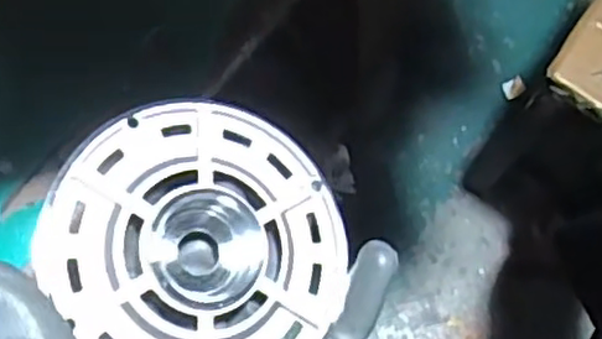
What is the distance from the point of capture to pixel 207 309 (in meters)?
0.287

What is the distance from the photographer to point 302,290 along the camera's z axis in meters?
0.304

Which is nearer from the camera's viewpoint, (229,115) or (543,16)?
(229,115)

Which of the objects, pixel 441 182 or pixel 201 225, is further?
pixel 441 182

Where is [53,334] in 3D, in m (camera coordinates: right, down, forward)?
(-0.077, 0.051, 0.253)

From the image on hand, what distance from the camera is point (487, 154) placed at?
1.168 m

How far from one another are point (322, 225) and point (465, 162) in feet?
3.015

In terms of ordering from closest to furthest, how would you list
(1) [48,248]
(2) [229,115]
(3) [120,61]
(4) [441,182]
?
(1) [48,248] → (2) [229,115] → (3) [120,61] → (4) [441,182]

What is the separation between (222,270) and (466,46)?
103.9 cm

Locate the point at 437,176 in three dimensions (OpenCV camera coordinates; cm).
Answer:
(20.2, 1.0, 119.2)

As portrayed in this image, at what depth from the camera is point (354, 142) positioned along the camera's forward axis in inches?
44.04

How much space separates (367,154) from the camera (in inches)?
45.69

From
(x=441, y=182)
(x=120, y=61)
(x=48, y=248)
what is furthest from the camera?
(x=441, y=182)

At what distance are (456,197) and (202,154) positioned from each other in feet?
3.016

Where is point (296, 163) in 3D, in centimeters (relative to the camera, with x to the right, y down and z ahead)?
(-0.2, -0.2, 31.6)

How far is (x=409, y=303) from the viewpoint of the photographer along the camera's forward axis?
44.46 inches

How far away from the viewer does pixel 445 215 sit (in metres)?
1.167

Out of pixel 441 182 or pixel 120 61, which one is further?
pixel 441 182

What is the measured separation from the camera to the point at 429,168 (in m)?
1.195

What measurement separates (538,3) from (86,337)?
1.159 meters

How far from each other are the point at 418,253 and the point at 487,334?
0.478 ft

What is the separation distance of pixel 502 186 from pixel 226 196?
0.858m

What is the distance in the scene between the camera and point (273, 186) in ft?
1.014
